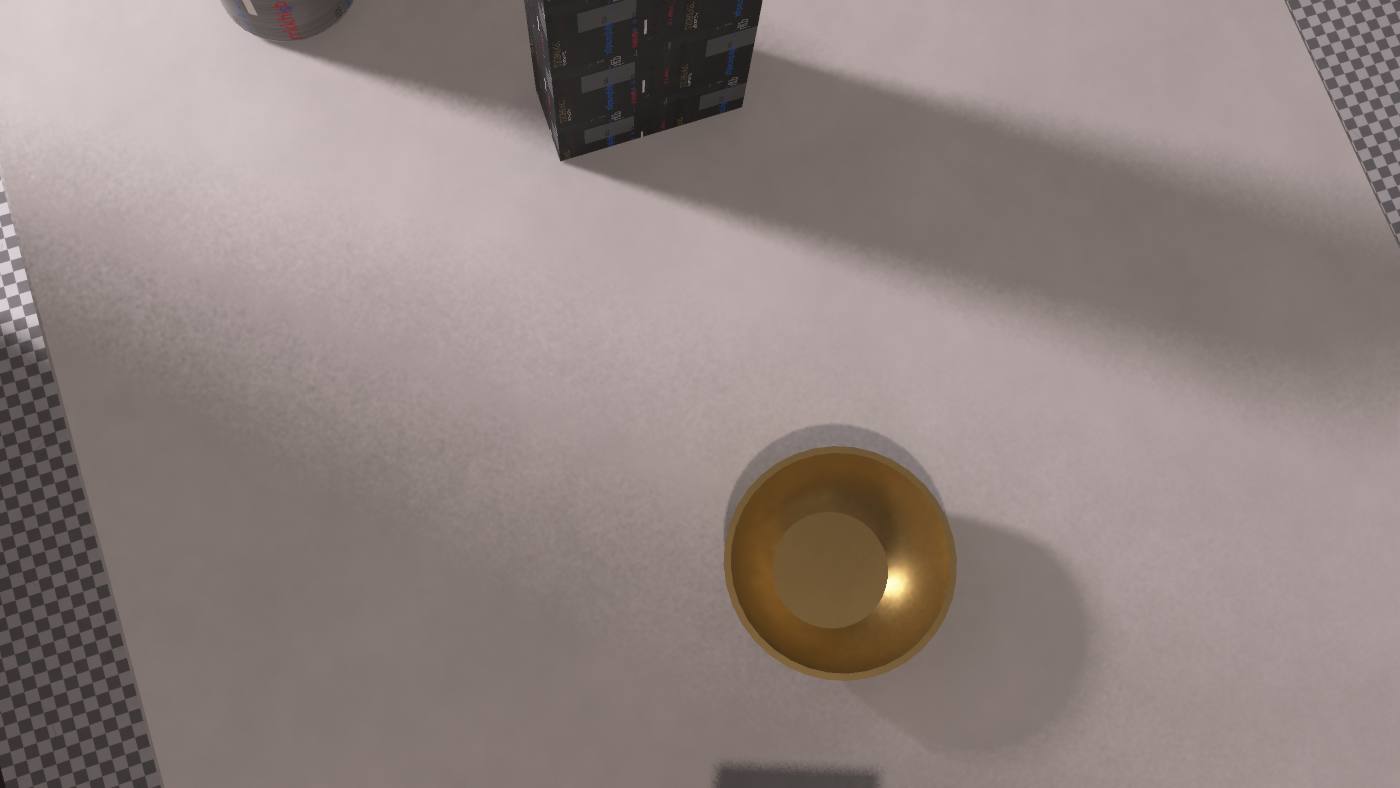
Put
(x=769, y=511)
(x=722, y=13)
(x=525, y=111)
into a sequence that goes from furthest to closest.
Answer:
(x=525, y=111)
(x=769, y=511)
(x=722, y=13)

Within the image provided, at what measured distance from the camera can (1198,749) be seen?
2.134 feet

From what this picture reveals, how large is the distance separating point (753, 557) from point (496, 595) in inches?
4.48

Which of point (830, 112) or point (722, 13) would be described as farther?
point (830, 112)

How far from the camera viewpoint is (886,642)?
63.6 cm

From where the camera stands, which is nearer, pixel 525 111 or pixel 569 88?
pixel 569 88

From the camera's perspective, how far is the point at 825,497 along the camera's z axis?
2.160ft

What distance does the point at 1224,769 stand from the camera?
649 mm

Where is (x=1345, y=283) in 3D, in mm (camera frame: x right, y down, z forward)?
(306, -52, 703)

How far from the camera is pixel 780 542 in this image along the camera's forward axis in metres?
0.657

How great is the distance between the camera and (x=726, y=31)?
621 millimetres

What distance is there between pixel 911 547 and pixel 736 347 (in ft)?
0.395

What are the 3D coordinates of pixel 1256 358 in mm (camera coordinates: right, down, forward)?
(260, -17, 692)

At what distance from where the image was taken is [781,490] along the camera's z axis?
648 mm

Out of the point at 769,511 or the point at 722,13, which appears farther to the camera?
the point at 769,511

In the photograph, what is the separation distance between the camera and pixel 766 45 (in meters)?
0.715

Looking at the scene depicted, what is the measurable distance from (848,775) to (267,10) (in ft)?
1.398

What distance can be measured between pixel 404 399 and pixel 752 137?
20.4 cm

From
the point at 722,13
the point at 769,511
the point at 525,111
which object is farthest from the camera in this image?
the point at 525,111

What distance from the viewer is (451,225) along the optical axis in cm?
68.7

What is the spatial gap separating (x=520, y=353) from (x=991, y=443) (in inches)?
8.60

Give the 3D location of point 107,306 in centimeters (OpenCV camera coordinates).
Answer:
(-26.7, -3.9, 67.0)

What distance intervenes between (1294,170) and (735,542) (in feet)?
1.087
